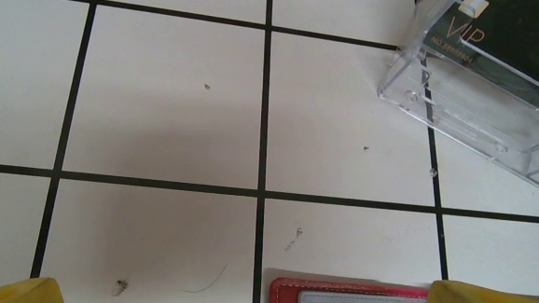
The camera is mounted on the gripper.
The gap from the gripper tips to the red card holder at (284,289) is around 8.8 cm.
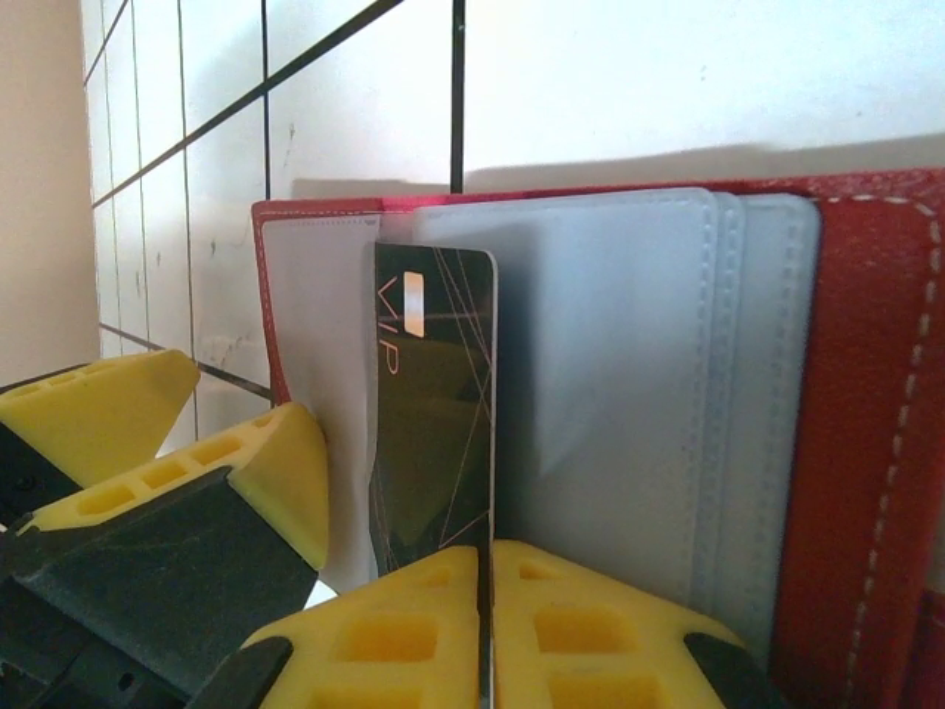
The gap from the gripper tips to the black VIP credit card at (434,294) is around 4.6 cm.
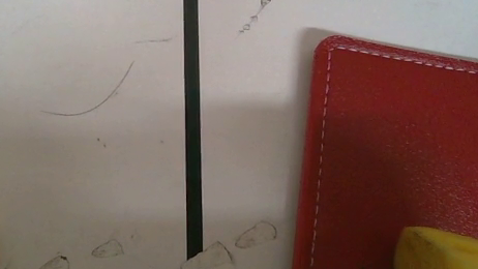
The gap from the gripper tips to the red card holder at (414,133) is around 6.2 cm.
